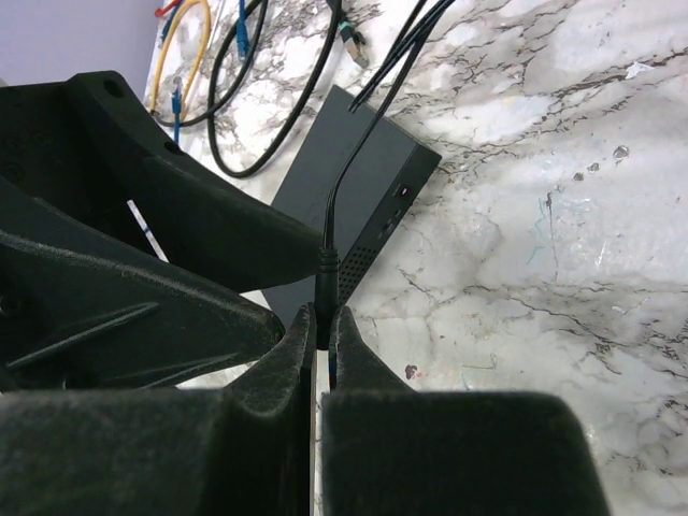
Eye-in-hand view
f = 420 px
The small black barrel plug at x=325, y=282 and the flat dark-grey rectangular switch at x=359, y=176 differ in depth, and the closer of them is the small black barrel plug.
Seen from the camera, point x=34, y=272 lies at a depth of 120 mm.
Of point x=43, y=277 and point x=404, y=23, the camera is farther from point x=404, y=23.
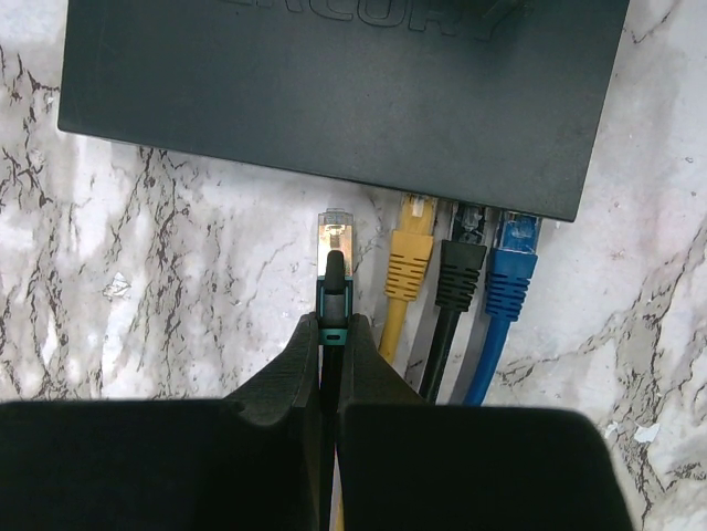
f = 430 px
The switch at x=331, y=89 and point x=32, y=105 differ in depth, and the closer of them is the switch at x=331, y=89.
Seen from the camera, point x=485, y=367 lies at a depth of 145 mm.
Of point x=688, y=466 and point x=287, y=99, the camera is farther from point x=688, y=466.
